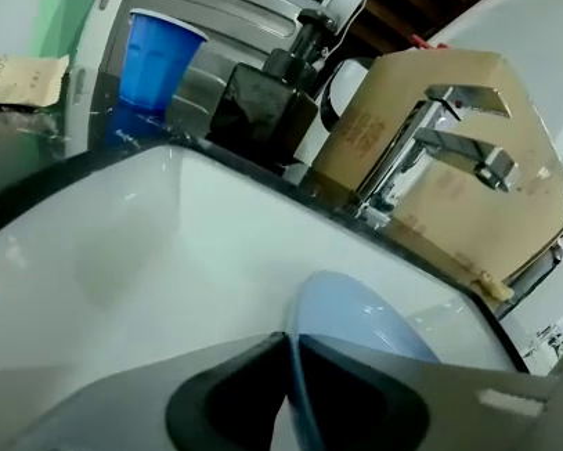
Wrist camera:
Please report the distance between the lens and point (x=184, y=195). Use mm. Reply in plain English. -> Relative to the camera, point (x=184, y=195) sits at a depth of 182 mm.
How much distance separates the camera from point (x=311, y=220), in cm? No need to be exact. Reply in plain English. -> Along the camera's viewing axis, point (x=311, y=220) is 20 cm out.
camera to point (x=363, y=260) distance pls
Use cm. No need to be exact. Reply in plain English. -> Along the camera's viewing axis, point (x=363, y=260) is 22 cm out.
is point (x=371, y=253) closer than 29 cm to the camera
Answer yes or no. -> Yes
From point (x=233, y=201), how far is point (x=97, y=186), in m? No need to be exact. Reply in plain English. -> The actual distance between point (x=233, y=201) and point (x=97, y=186) is close to 0.11 m.
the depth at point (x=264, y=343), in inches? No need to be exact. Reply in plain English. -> From the viewpoint of this photo, point (x=264, y=343) is 4 in away.
